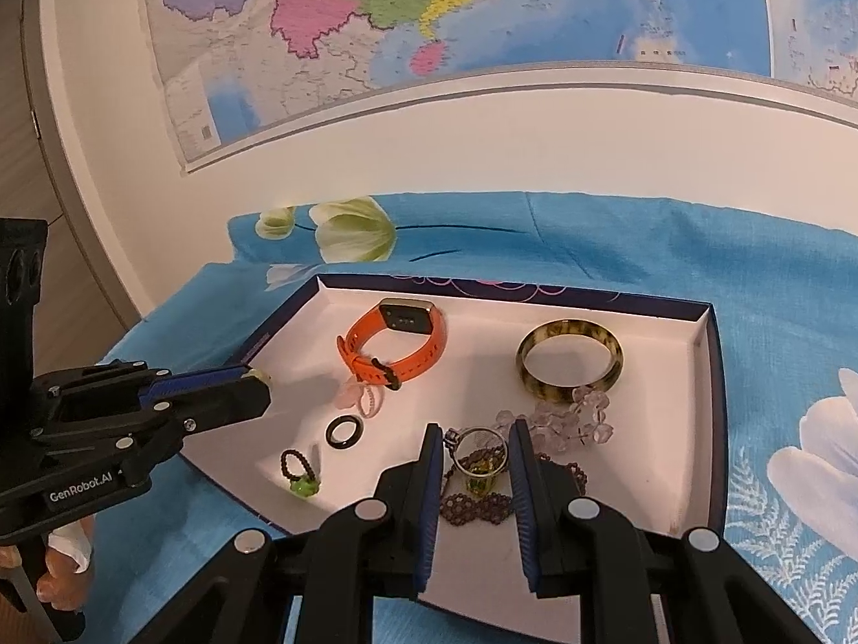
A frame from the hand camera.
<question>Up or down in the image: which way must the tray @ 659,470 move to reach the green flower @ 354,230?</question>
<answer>Up.</answer>
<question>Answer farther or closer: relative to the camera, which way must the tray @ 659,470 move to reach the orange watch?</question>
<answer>Farther.</answer>
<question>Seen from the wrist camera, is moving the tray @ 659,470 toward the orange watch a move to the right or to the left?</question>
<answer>Left.</answer>
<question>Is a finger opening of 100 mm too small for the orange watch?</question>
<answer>No.</answer>
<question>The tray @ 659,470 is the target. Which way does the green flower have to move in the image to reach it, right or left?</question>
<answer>Right.</answer>
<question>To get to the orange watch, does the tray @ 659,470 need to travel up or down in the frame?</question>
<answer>Up.</answer>
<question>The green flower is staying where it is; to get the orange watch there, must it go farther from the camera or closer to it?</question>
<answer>Farther.</answer>
